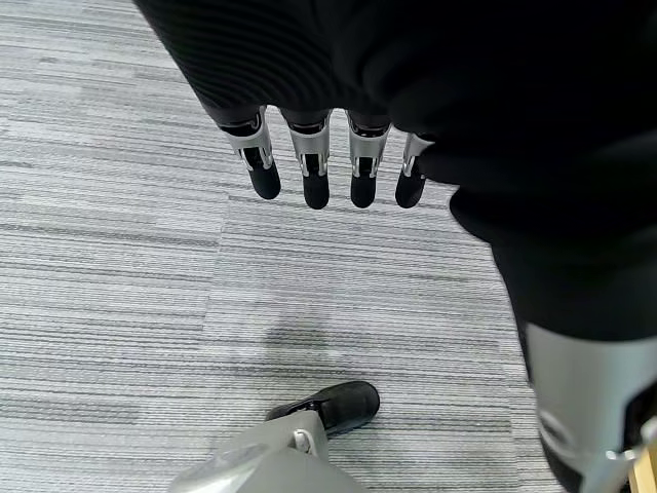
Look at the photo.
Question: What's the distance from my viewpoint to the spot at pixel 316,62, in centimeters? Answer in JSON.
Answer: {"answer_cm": 7.3}

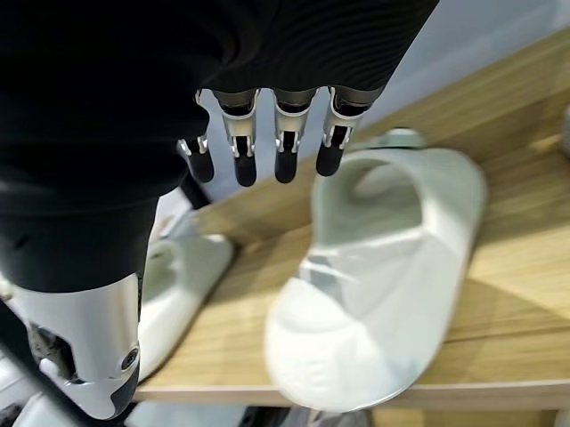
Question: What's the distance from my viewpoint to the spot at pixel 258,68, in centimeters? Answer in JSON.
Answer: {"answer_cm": 7.3}

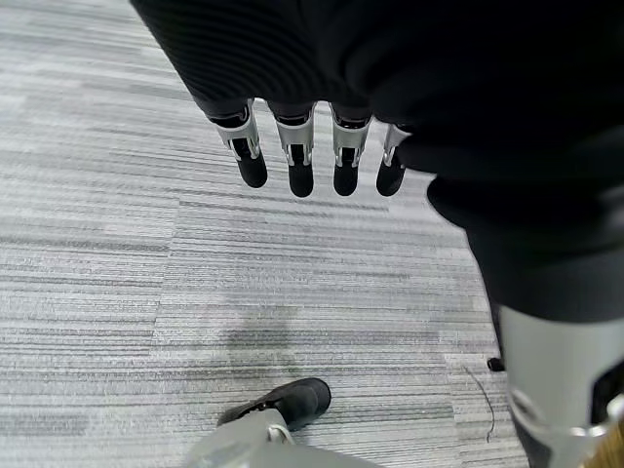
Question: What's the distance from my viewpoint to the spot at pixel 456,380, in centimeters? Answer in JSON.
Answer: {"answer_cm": 58.9}

